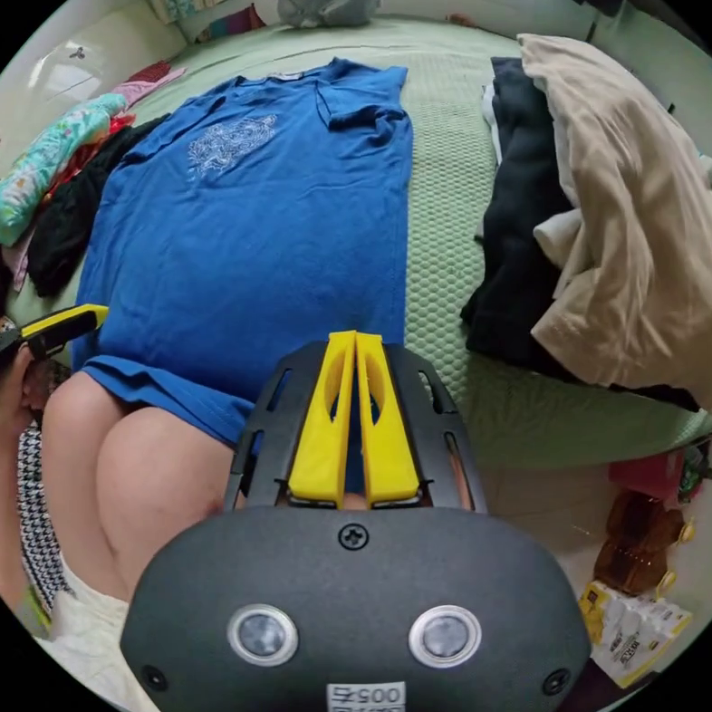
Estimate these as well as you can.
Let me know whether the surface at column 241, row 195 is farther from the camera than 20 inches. No.
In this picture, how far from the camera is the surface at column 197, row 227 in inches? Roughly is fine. 8 inches.
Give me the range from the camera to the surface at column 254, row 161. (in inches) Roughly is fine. 8 inches.
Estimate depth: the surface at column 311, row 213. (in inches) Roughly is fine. 8 inches.
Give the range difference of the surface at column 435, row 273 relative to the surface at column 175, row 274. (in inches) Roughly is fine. -1 inch.
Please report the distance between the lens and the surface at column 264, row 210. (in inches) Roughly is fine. 8 inches.
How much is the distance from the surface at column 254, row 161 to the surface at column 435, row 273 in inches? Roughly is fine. 9 inches.
